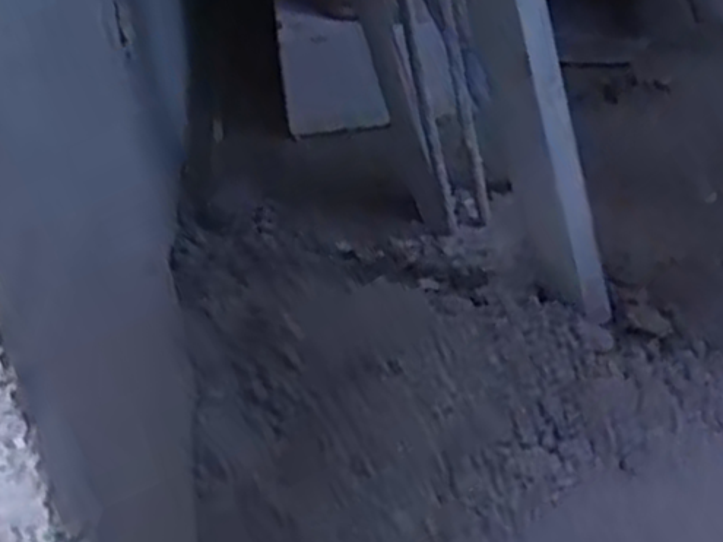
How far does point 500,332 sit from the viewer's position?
0.721 meters

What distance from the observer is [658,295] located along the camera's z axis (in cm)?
82.2

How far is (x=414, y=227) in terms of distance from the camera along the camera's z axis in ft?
3.061

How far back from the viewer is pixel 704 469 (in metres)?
0.667

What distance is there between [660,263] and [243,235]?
1.124 feet

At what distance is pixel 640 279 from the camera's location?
2.784ft

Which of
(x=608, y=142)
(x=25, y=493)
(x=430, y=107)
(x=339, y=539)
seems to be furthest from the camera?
(x=608, y=142)

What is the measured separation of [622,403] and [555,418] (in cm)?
4.6

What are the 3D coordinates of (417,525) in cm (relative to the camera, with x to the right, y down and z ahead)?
(3.2, 14.5, 64.5)

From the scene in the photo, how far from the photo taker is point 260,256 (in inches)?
35.46

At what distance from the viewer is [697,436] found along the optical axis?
68.3 cm

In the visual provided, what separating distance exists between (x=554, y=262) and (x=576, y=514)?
1.071 feet

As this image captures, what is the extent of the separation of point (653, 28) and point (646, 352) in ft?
1.863

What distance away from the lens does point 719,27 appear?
4.001 feet

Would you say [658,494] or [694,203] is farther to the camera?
[694,203]

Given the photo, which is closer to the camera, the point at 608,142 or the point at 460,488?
the point at 460,488

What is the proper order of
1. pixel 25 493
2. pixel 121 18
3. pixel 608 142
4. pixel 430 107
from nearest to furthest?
1. pixel 25 493
2. pixel 121 18
3. pixel 430 107
4. pixel 608 142

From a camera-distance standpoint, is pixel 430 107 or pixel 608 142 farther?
pixel 608 142

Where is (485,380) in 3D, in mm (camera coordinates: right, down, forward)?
(78, 68, 698)

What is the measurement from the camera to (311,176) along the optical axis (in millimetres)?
1026

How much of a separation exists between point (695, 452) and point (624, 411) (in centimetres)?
4.8

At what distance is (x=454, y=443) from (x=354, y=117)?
475 millimetres

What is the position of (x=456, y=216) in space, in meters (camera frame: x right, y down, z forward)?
(0.081, -0.046, 0.940)
